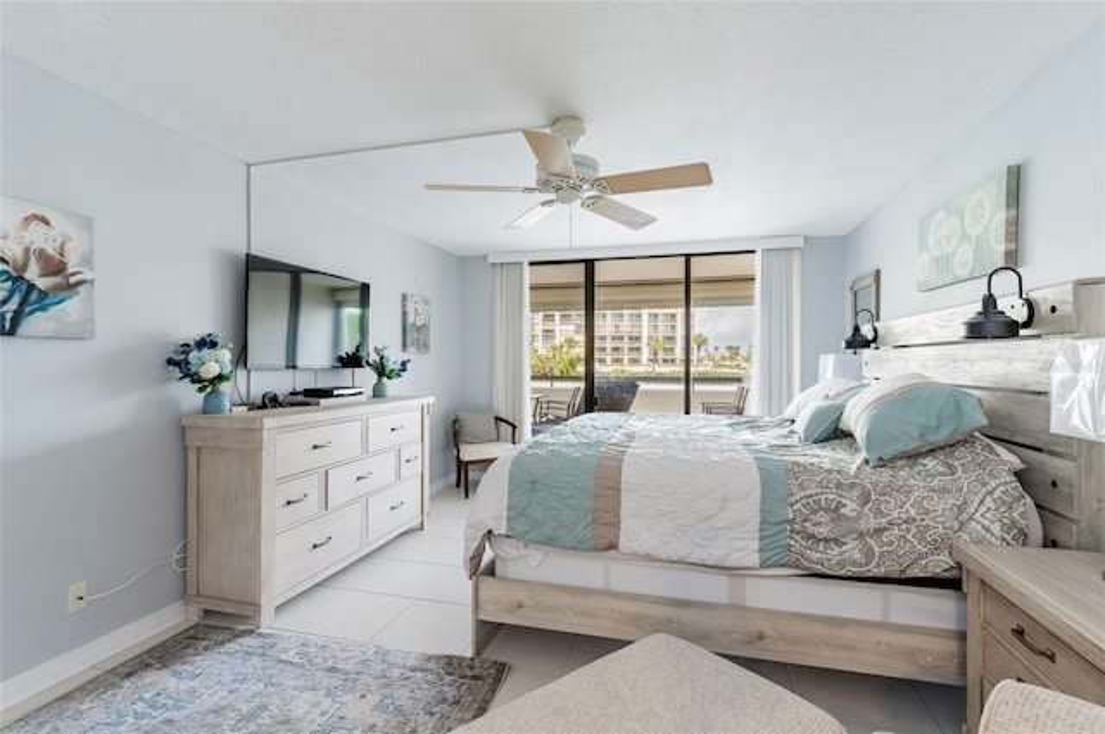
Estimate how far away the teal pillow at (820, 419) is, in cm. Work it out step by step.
Edges: (794, 422), (839, 421)
Physical size ≈ 22.3 cm
Size in pixels = √((839 - 794)² + (422 - 421)²) = 45 px
Focal length ≈ 500 px
Depth = focal length × physical size / size in pixels = 500 × 22.3 / 45 = 247.8 cm
